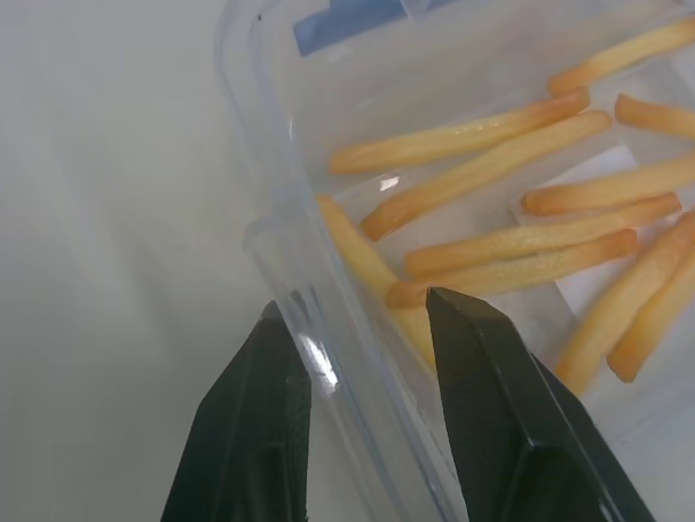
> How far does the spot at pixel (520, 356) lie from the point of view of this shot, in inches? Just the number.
2.7
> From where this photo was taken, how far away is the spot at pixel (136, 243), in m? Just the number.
0.139
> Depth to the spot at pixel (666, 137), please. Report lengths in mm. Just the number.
151
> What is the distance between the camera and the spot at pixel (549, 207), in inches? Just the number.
5.5
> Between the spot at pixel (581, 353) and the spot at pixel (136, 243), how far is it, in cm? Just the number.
13.9
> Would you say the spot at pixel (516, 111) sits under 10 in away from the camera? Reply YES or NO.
YES
